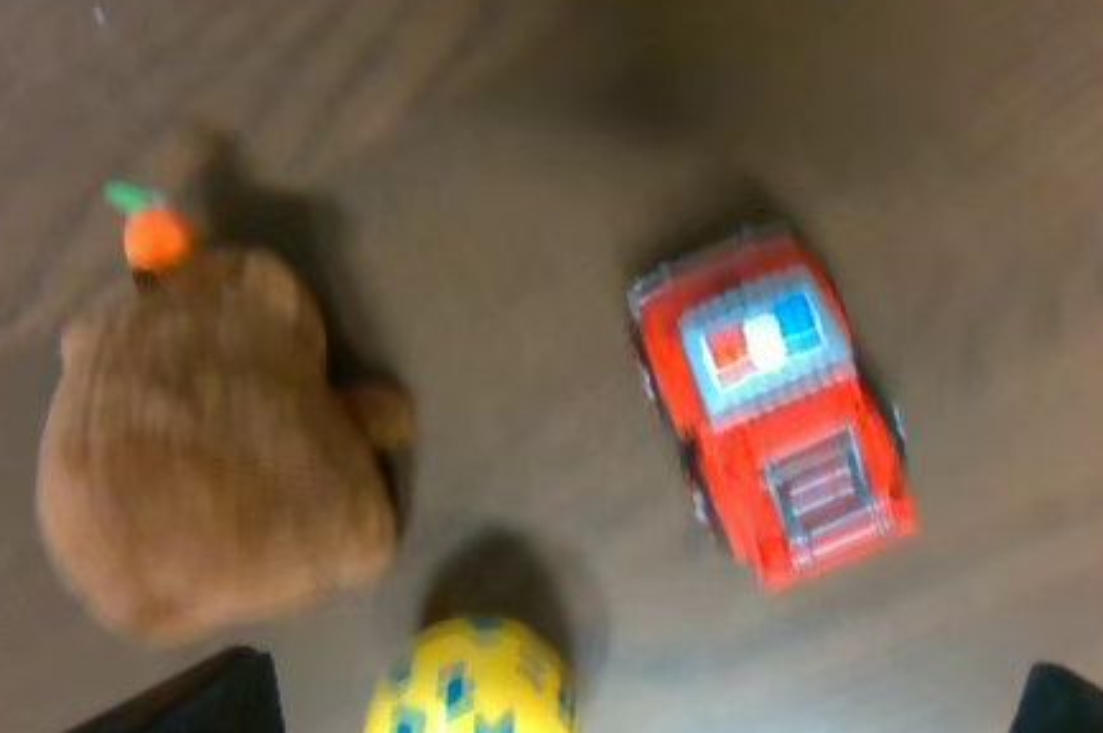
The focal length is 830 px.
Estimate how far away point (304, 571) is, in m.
0.229
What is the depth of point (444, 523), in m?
0.283
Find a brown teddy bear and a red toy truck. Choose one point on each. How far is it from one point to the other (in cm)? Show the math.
Brown teddy bear: pixel (215, 497), depth ≈ 21.2 cm
Red toy truck: pixel (785, 426), depth ≈ 21.4 cm
Gap across the image ≈ 14.8 cm
Depth gap = 21.4 − 21.2 = 0.2 cm
Total distance = √(gap across the image² + depth gap²) = √(14.8² + 0.2²) = 14.8 cm
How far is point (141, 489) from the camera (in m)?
0.204
